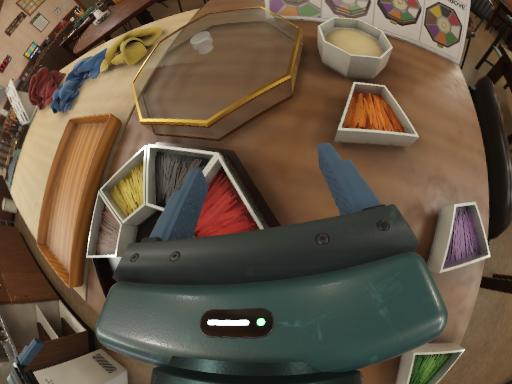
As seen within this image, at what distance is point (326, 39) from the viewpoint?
0.231 metres

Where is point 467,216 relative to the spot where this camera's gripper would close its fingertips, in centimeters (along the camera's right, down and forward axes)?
(25.8, 4.9, -0.1)

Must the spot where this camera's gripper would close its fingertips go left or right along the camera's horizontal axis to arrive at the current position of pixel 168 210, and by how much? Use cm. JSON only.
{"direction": "left", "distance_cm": 5.5}

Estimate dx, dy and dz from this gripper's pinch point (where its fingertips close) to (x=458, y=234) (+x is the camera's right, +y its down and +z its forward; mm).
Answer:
(238, 70, 0)

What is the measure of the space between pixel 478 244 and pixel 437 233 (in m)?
0.076

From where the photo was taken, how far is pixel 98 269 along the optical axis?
0.744ft

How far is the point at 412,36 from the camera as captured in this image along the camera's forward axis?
22.1 cm

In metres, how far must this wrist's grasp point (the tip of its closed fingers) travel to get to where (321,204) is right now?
0.100

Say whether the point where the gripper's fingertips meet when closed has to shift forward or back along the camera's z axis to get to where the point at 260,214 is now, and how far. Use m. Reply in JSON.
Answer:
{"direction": "forward", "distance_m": 0.043}

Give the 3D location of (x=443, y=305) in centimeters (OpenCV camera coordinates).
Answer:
(4.6, 2.8, 2.9)

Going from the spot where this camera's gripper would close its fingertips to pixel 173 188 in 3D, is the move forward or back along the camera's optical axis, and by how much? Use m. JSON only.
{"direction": "forward", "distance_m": 0.066}

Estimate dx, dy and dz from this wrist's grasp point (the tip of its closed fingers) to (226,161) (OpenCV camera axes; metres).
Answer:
(-0.036, -0.015, 0.073)

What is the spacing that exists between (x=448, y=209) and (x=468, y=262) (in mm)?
71

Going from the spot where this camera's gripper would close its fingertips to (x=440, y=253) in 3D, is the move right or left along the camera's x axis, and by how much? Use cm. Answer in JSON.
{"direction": "right", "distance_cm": 20.0}

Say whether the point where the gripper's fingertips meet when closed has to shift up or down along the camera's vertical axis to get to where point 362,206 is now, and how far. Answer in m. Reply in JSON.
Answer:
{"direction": "down", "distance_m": 0.025}

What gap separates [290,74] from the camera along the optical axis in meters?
0.212

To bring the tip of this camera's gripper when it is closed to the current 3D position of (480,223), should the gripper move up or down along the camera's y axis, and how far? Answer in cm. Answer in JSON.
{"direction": "down", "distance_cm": 5.8}

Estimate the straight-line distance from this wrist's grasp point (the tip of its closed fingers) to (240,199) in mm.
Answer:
61

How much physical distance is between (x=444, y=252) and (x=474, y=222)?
0.077 m

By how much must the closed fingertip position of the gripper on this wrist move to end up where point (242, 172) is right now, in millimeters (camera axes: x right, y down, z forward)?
(-17, -2, 64)
